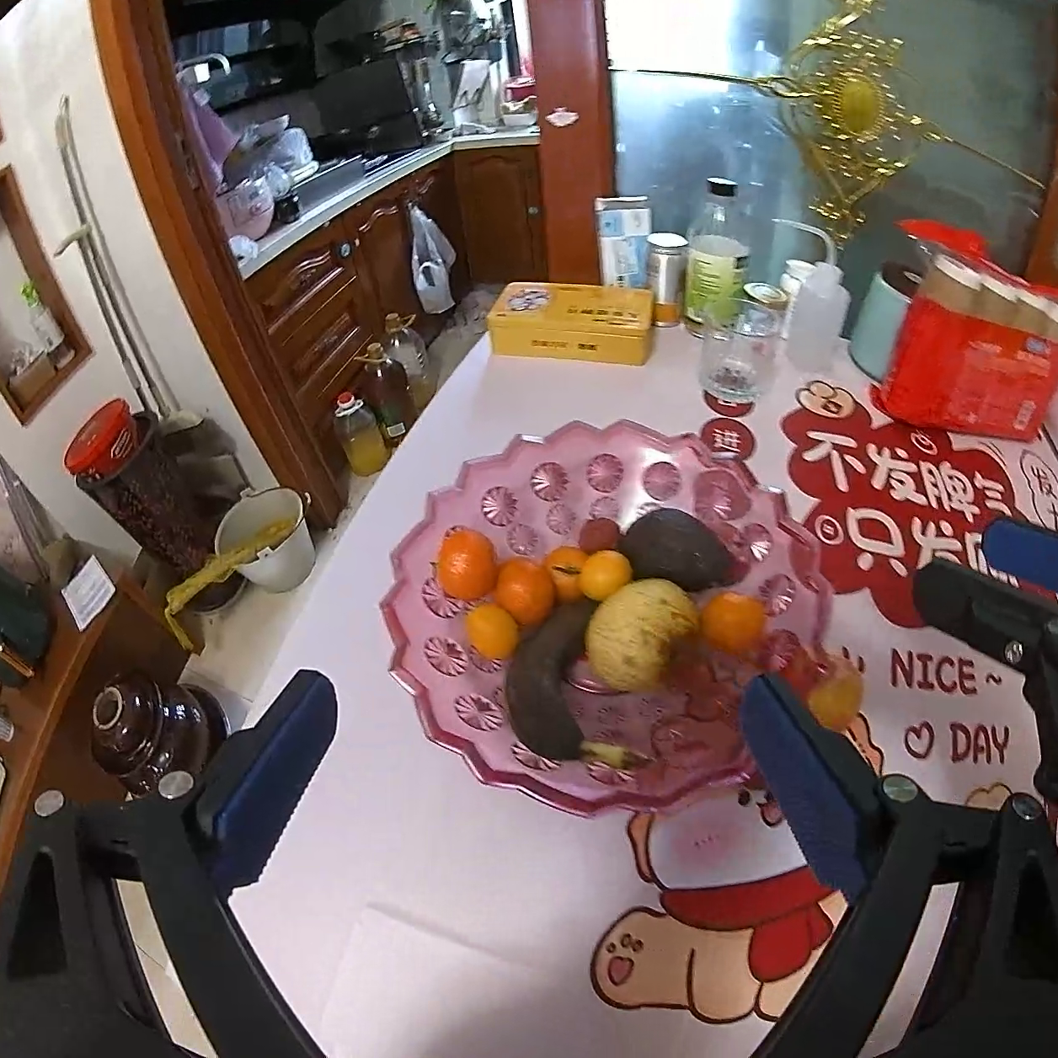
Compared with the yellow tin at (572, 322), is the dark overripe banana at (549, 688) down or up in the picture?
down
How does the yellow tin at (572, 322) compare with the pink scalloped fruit dish at (444, 638) in distance from the camera? Answer closer or farther.
farther
if the fingers only open to 3 cm, is the yellow-green pear-like fruit at (642, 633) too wide for them?
Yes
If the yellow-green pear-like fruit at (642, 633) stays put, which way does the pink scalloped fruit dish at (444, 638) go to reach it, right or left?
right
Compared to the yellow tin at (572, 322), is the dark avocado at (675, 549) down or up on screen?
down
Is the dark avocado at (675, 549) sitting left or right of the pink scalloped fruit dish at (444, 638) in the photo?
right
